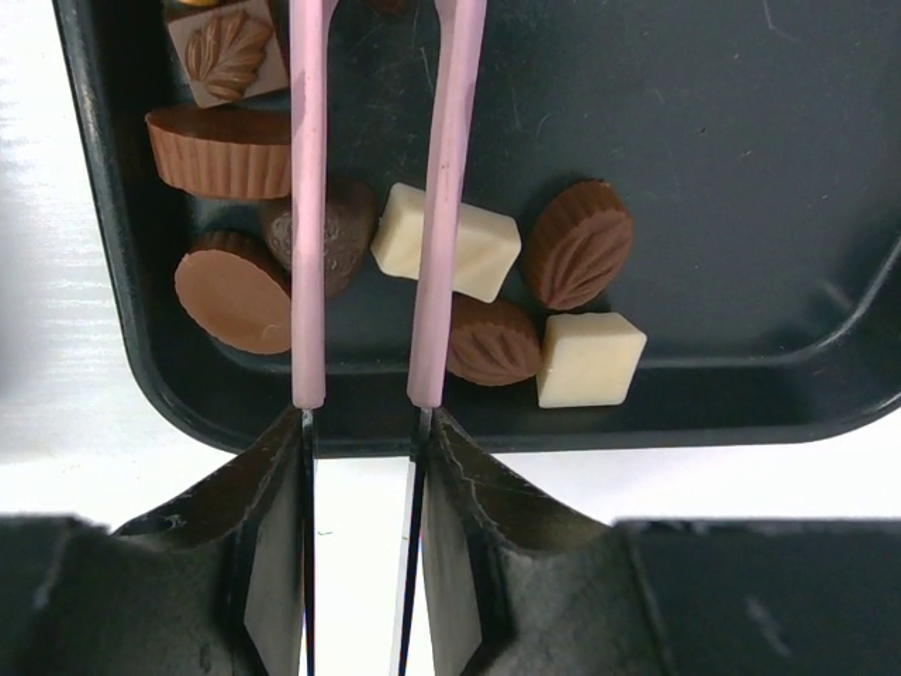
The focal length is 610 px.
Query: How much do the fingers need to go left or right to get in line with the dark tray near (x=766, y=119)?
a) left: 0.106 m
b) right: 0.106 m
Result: b) right: 0.106 m
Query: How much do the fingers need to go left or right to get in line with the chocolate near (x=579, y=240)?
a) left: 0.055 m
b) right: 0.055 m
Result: b) right: 0.055 m
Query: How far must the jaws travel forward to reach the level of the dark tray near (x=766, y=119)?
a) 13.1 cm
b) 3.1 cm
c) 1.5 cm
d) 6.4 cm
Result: d) 6.4 cm
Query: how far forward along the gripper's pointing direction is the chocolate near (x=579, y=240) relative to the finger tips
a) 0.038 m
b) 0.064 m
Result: a) 0.038 m
